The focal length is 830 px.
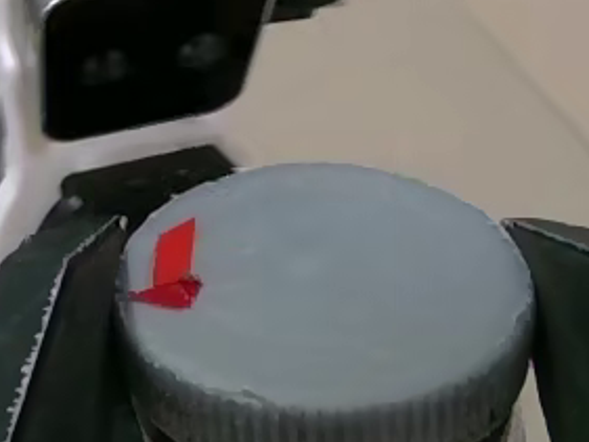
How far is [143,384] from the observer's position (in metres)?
0.086

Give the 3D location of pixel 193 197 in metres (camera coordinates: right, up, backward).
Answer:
(-0.013, 0.003, -0.107)

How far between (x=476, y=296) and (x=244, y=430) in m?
0.029

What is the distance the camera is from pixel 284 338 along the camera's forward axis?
0.085m

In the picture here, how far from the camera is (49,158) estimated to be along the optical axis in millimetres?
162

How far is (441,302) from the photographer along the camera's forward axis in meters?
0.090

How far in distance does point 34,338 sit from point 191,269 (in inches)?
1.08

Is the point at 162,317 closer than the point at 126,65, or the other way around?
the point at 162,317

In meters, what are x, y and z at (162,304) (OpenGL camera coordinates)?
(-0.015, -0.009, -0.089)

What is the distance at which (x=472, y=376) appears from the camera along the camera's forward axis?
8.3cm

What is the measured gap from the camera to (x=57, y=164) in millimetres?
164

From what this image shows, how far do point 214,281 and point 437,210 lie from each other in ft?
0.099

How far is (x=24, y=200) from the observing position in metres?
0.165

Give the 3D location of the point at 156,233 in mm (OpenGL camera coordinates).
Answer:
(-17, -1, -100)

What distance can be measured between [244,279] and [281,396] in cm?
1.7

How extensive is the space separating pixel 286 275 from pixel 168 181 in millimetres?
79

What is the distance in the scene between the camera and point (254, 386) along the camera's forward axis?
3.15 inches

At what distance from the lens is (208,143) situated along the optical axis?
17.8 centimetres

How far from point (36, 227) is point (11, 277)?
95 mm
